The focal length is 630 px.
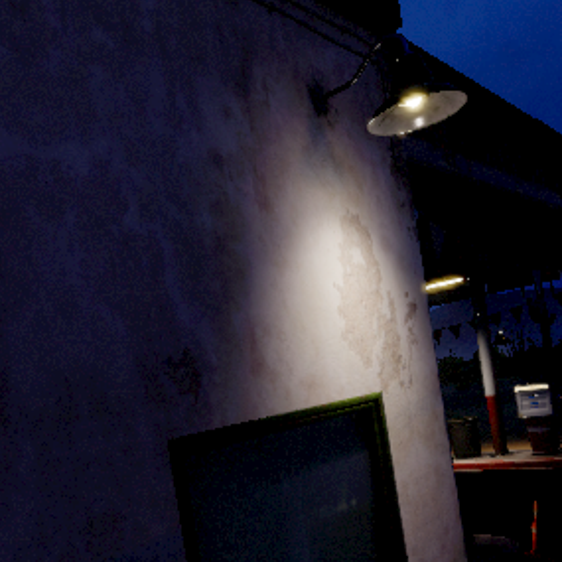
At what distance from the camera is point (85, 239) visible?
2272 millimetres

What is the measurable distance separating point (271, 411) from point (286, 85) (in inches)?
68.9

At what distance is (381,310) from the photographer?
4026mm

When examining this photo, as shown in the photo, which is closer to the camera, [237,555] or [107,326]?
[107,326]

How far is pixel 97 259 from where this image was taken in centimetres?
229

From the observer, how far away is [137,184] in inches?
101

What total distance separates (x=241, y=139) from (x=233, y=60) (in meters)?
0.39

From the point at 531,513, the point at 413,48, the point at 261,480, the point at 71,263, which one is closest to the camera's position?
the point at 71,263

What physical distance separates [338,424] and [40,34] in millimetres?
2320

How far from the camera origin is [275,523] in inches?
112

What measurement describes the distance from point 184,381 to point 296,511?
39.2 inches

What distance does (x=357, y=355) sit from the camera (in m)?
3.69

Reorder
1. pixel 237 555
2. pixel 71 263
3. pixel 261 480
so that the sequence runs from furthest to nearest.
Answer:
pixel 261 480 → pixel 237 555 → pixel 71 263

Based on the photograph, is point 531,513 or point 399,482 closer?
point 399,482

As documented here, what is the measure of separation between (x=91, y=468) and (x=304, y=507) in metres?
1.38

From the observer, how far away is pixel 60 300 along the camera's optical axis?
6.91ft

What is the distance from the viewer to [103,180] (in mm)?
2417

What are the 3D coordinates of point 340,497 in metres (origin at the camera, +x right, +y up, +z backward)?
(0.33, -1.16, -3.34)

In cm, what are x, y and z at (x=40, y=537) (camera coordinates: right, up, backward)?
(-75, -80, -180)

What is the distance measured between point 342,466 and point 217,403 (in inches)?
43.1

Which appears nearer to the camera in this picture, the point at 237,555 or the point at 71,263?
the point at 71,263

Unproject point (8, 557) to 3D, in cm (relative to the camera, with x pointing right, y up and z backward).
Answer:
(-81, -83, -169)

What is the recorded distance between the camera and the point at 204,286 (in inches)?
108
